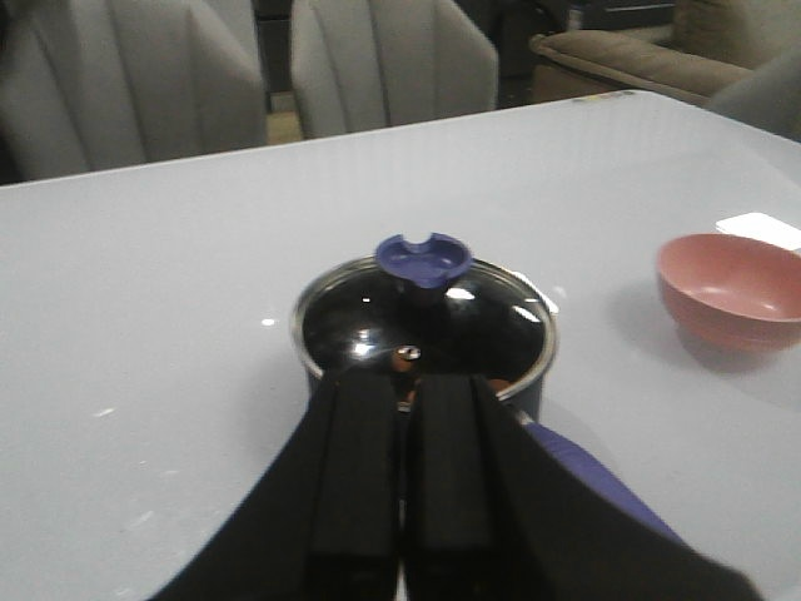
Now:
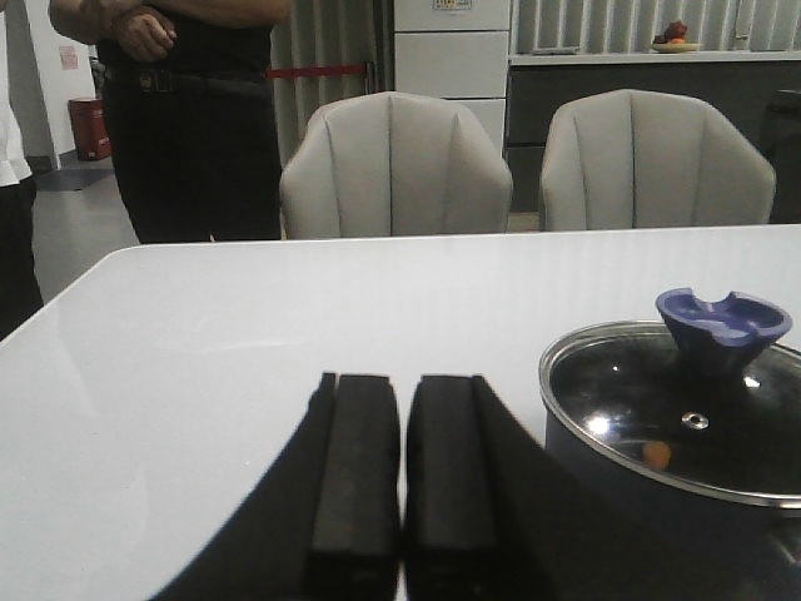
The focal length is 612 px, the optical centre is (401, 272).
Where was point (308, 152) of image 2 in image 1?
[22, 68]
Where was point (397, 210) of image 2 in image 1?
[146, 122]
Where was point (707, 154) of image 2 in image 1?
[440, 36]
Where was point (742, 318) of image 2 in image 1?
[441, 256]
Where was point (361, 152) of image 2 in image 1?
[86, 60]
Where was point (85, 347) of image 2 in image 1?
out of view
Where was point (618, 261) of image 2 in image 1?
[368, 166]
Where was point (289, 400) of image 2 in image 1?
[61, 382]
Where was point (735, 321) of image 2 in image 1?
[435, 259]
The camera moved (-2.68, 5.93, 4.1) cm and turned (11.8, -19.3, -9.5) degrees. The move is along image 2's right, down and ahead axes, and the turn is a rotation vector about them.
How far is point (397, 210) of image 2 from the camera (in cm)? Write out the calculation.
Match in image 1: (146, 122)
Lens distortion: small
Without the rotation = (146, 122) rotated by (-11.8, 19.3, 9.5) degrees = (384, 238)
Shift in y = 238 − 210 = 28 px
Pixels from centre = 238 − 272 = -34 px
Depth = (focal length × move down − pixels from centre × move ahead) / shift = (612 × 5.93 − (-34) × 4.1) / 28 = (3629.16 − (-139.4)) / 28 = 3768.56 / 28 = 134.6 cm
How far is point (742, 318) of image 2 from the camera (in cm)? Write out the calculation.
Match in image 1: (441, 256)
Lens distortion: small
Without the rotation = (441, 256) rotated by (-11.8, 19.3, 9.5) degrees = (655, 414)
Shift in y = 414 − 318 = 96 px
Pixels from centre = 414 − 272 = 142 px
Depth = (focal length × move down − pixels from centre × move ahead) / shift = (612 × 5.93 − 142 × 4.1) / 96 = (3629.16 − 582.2) / 96 = 3046.96 / 96 = 31.7 cm
